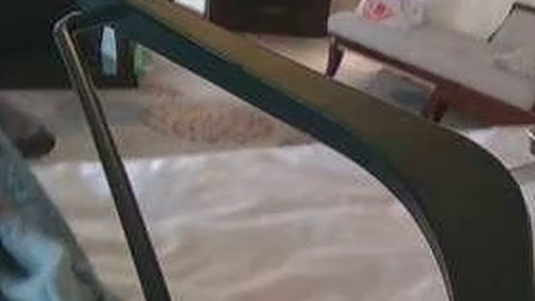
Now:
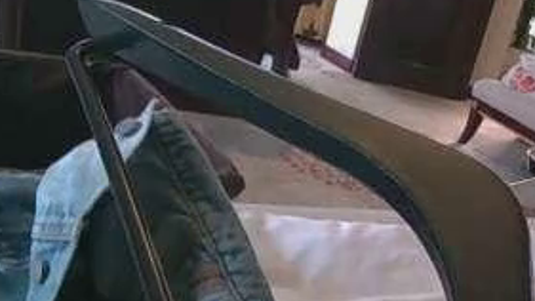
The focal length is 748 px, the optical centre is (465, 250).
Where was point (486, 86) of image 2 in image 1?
[341, 20]
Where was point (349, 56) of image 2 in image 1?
[200, 9]
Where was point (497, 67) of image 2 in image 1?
out of view
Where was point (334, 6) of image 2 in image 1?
out of view
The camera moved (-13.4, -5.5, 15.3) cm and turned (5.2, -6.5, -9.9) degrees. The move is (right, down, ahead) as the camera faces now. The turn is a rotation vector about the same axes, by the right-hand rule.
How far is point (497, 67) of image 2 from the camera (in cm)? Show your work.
In image 1: out of view, so can't triangulate
Depth by eye ≈ 545.0 cm
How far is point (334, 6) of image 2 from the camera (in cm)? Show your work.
In image 1: out of view, so can't triangulate
Depth by eye ≈ 499.2 cm
